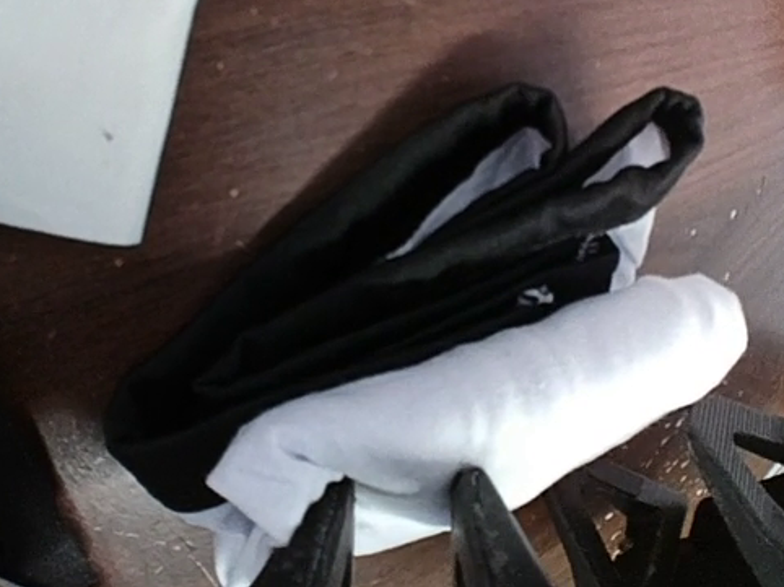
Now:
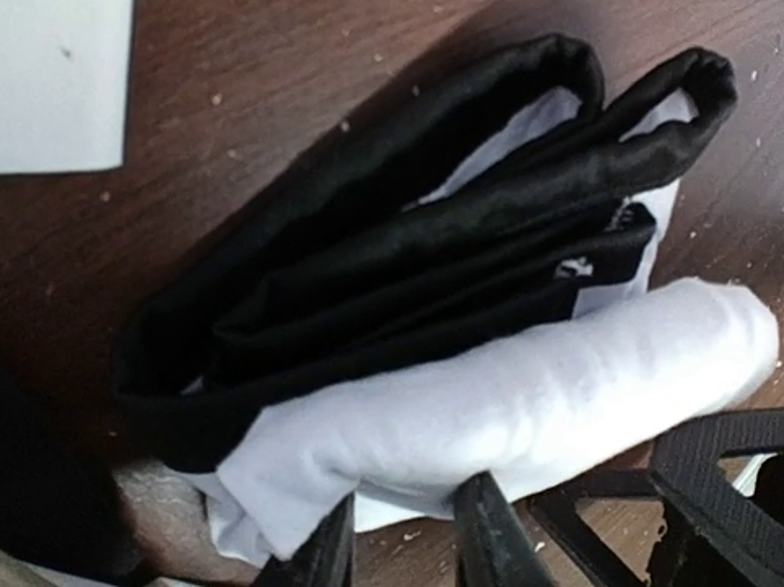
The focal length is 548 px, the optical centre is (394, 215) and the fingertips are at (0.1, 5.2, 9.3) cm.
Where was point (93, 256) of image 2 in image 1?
[98, 311]
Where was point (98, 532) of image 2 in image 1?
[57, 554]
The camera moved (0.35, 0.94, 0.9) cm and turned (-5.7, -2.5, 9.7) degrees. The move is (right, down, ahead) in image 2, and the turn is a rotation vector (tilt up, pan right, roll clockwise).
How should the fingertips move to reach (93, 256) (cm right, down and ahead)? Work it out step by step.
Same point in image 1: (98, 311)
Lens distortion: large, but it mostly cancels out here
Corrected for the turn = (98, 311) rotated by (5.7, 2.5, -9.7) degrees = (148, 299)
Disparity in x = 148 − 93 = 55 px
Pixels from centre = 148 − 394 = -246 px
Depth = (focal length × move right − pixels from centre × move ahead) / disparity = (548 × 0.35 − (-246) × 0.9) / 55 = (191.8 − (-221.4)) / 55 = 413.2 / 55 = 7.5 cm
Right of the camera ≈ -4.6 cm
Down from the camera ≈ 0.6 cm
Offset = (right, down, depth) − fingertips = (-4.6, 0.6, 7.5) − (0.1, 5.2, 9.3) = (-4.7, -4.6, -1.8) cm
Would the fingertips close on that exact spot? no
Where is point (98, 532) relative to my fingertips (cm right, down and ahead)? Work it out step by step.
Same point in image 1: (57, 554)
Lens distortion: too large to triangulate
Depth ≈ 7.9 cm
Right of the camera ≈ -5.5 cm
Down from the camera ≈ 5.9 cm
Offset = (right, down, depth) − fingertips = (-5.5, 5.9, 7.9) − (0.1, 5.2, 9.3) = (-5.6, 0.7, -1.4) cm
Would the fingertips close on that exact spot? no
